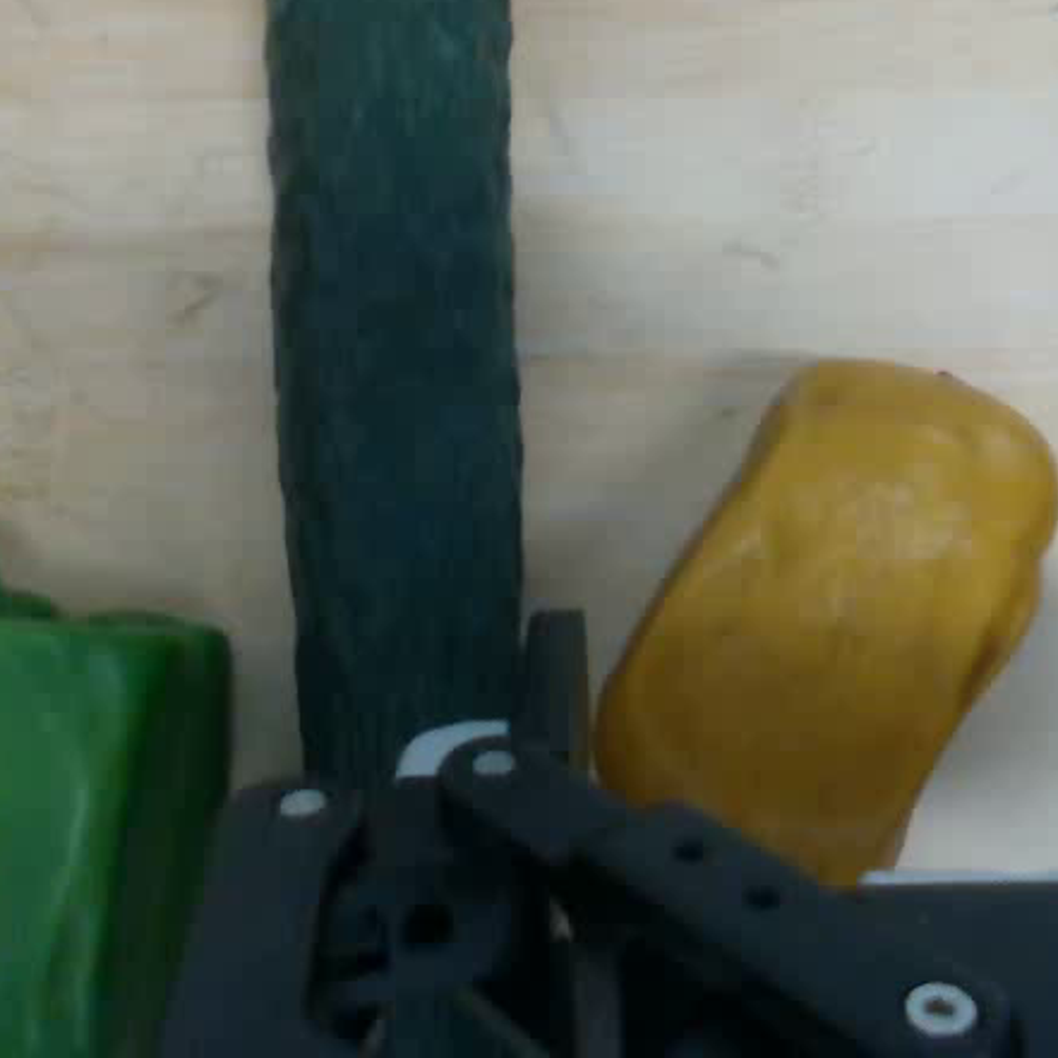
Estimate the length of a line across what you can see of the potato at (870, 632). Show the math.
True size ≈ 4.7 cm
Opposite edges: (697, 533), (980, 695)
Size in the image = sqrt((980 - 697)^2 + (695 - 533)^2) = 326 px
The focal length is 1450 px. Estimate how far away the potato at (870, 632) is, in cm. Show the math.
Depth = focal length * true size / size in the image = 1450 * 4.7 / 326 = 20.9 cm
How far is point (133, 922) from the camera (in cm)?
21.1
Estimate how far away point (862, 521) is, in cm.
21.2
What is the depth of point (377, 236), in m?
0.23
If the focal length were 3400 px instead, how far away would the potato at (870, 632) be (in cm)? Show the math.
Depth = focal length * true size / size in the image = 3400 * 4.7 / 326 = 49.0 cm
